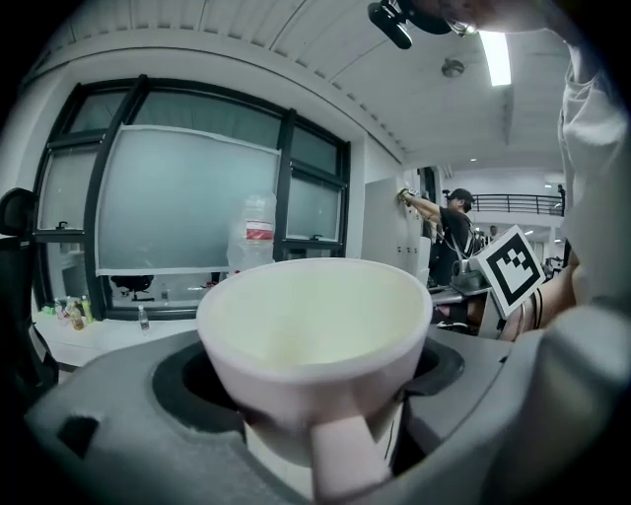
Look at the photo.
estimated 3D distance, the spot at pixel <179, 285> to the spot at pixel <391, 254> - 2.05 m.
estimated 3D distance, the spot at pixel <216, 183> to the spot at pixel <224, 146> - 0.37 m.
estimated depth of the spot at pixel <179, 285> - 1.03 m.
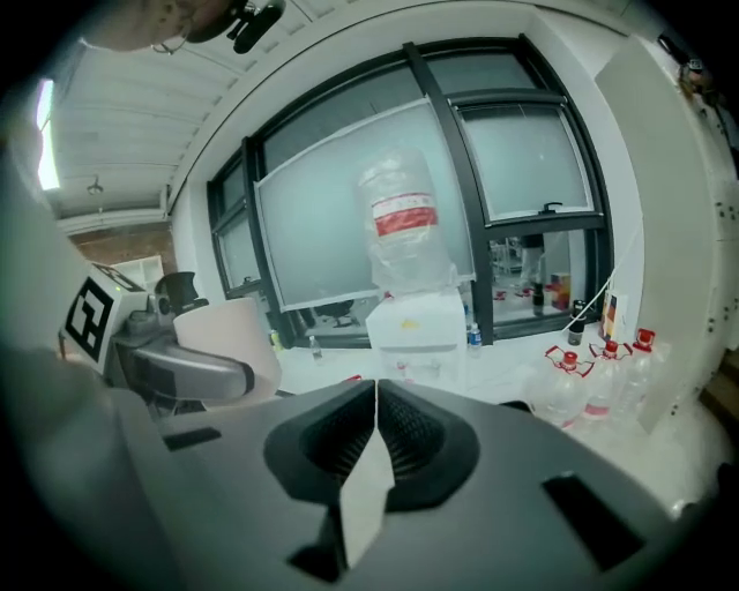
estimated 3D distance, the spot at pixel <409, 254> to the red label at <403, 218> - 0.10 m.
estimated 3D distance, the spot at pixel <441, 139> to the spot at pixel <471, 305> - 1.07 m.
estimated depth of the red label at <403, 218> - 0.46 m.
